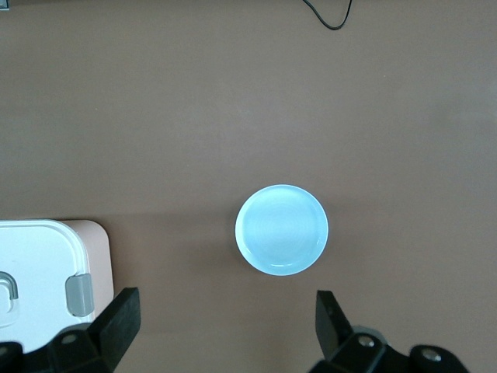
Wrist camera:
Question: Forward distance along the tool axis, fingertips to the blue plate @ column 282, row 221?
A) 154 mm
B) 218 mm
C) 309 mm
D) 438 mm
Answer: D)

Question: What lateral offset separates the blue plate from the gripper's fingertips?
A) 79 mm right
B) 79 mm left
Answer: A)

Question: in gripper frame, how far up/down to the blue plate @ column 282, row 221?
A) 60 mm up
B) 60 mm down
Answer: B)

